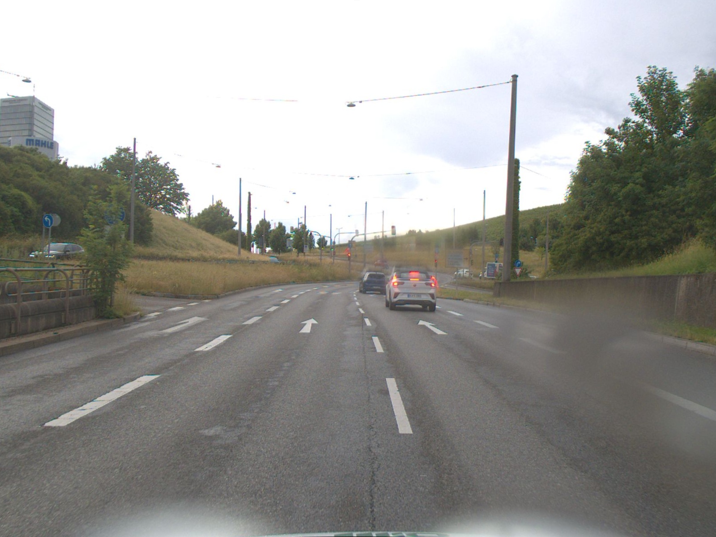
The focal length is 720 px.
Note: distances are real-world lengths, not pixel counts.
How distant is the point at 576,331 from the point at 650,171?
16.7 metres

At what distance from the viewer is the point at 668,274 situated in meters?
19.3

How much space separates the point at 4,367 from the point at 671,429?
361 inches

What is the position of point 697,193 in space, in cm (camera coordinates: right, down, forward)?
(866, -182, 1846)

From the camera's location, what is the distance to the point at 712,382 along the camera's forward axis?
9.40 meters

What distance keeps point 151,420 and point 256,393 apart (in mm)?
1745

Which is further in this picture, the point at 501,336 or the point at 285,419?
the point at 501,336

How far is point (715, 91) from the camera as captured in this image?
1845 cm

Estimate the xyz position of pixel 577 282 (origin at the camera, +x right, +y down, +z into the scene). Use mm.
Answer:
(8276, 486, 27381)

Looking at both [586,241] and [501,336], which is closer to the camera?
[501,336]

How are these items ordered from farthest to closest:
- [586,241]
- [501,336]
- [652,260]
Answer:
[586,241], [652,260], [501,336]

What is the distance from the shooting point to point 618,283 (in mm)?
23129

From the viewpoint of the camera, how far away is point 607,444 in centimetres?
628

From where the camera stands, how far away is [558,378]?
9877 mm

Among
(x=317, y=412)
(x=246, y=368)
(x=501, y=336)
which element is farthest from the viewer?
(x=501, y=336)

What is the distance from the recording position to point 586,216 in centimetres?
3337

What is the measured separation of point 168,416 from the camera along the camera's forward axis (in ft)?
23.4

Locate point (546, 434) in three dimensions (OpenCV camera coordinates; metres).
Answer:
(1.70, 1.43, 6.53)

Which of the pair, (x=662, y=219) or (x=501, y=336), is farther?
(x=662, y=219)

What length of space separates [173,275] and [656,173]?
21452 mm

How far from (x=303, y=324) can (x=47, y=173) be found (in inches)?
2172

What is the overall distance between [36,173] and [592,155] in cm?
5102

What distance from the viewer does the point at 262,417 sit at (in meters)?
7.13
